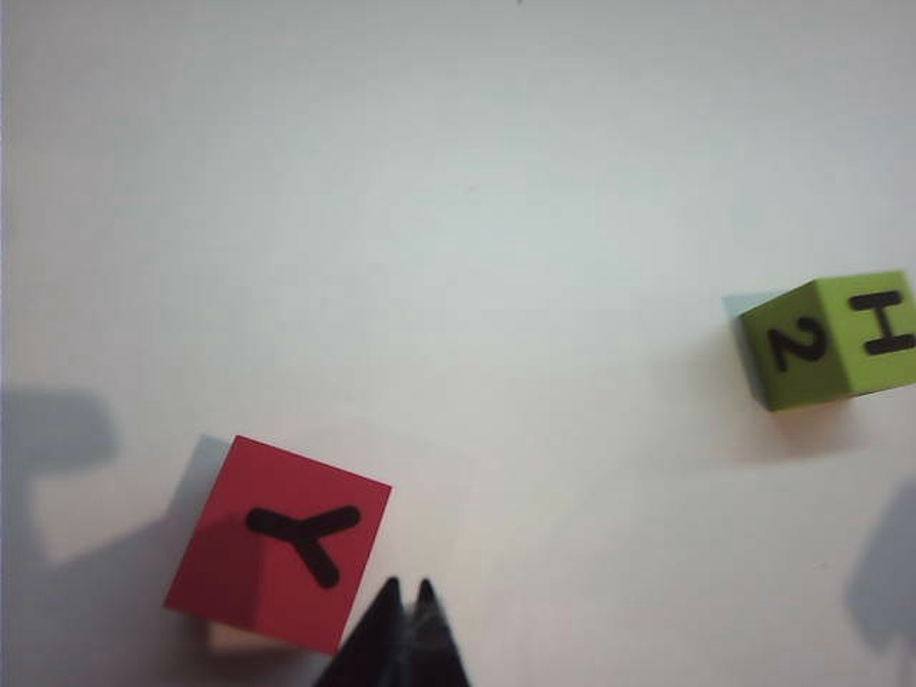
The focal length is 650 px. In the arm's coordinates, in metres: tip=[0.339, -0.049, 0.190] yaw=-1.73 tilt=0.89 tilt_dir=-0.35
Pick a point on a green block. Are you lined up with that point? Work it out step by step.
Green block: at (832, 339)
Going straight down, the gripper lands at: (350, 597)
Gap right in the picture ≈ 0.189 m
Gap up in the picture ≈ 0.105 m
Picture right, in the arm's axes = (cos(yaw), sin(yaw)) = (cos(-1.73), sin(-1.73)) = (-0.159, -0.987)
Picture up, in the arm's axes = (-sin(yaw), cos(yaw)) = (0.987, -0.159)
Move = gap right · picture right + gap up · picture up = 0.189 · (-0.159, -0.987) + 0.105 · (0.987, -0.159) = (0.074, -0.203) m
Target = tip + move = (0.339, -0.049) + (0.074, -0.203) = (0.413, -0.252) m
Distance to move = √(0.074² + (-0.203)²) = 0.216 m
Lined up (within 0.02 m)? 0.216 ≥ 0.02, so no
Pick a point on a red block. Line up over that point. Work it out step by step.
Red block: at (275, 558)
Going straight down, the gripper lands at: (350, 597)
Gap right in the picture ≈ -0.023 m
Gap up in the picture ≈ 0.010 m
Picture right, in the arm's axes = (cos(yaw), sin(yaw)) = (cos(-1.73), sin(-1.73)) = (-0.159, -0.987)
Picture up, in the arm's axes = (-sin(yaw), cos(yaw)) = (0.987, -0.159)
Move = gap right · picture right + gap up · picture up = -0.023 · (-0.159, -0.987) + 0.010 · (0.987, -0.159) = (0.014, 0.021) m
Target = tip + move = (0.339, -0.049) + (0.014, 0.021) = (0.353, -0.028) m
Distance to move = √(0.014² + 0.021²) = 0.025 m
Already lined up (within 0.02 m)? 0.025 ≥ 0.02, so no
